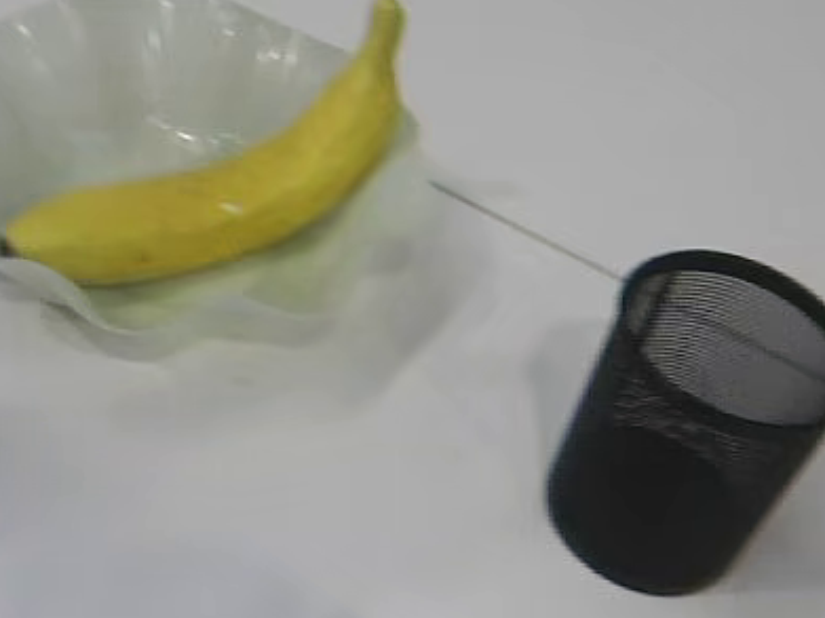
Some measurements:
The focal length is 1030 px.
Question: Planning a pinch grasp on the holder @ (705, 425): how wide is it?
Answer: around 8.0 cm

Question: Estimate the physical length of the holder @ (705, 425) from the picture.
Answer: around 12.7 cm

